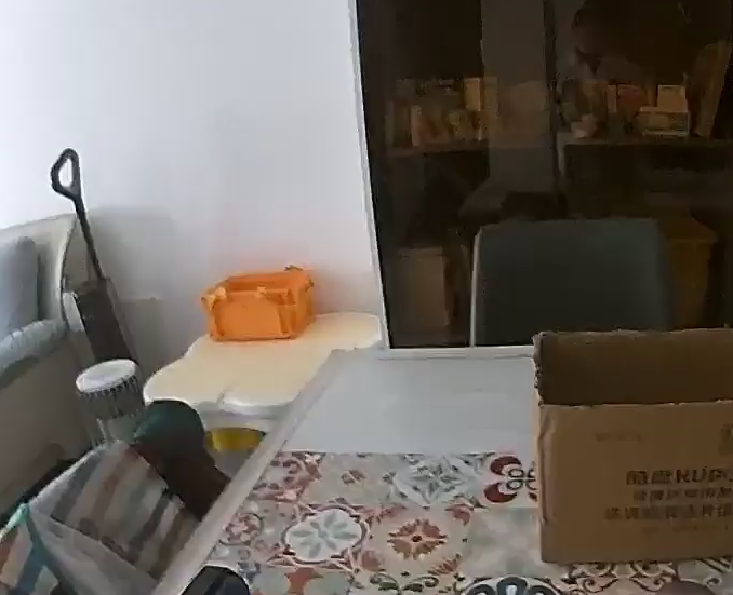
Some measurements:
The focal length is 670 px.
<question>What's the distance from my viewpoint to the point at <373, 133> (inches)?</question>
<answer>59.4</answer>
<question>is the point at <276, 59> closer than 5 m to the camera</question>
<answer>Yes</answer>
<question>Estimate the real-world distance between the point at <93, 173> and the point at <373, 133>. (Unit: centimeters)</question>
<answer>118.9</answer>
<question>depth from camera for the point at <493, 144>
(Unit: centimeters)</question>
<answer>147.7</answer>
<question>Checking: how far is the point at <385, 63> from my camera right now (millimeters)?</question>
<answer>1470</answer>
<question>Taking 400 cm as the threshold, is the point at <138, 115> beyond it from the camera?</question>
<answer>No</answer>
